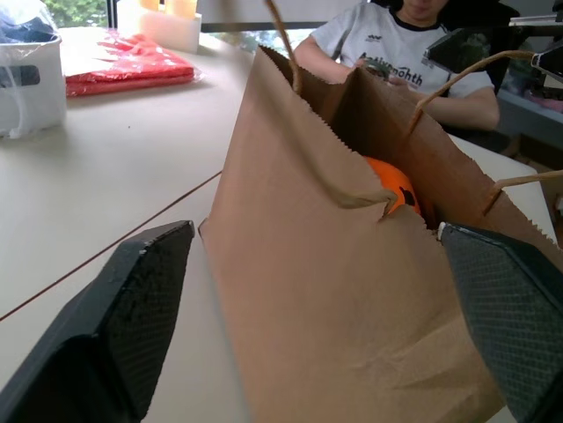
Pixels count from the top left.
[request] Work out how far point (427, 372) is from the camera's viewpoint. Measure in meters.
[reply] 0.123 m
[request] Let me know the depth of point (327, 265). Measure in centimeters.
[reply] 15.9 cm
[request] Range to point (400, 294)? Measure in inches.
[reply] 5.2 in
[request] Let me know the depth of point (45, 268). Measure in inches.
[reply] 9.6 in
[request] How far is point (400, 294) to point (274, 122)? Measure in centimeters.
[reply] 11.2 cm
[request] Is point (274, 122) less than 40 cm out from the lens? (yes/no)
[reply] Yes
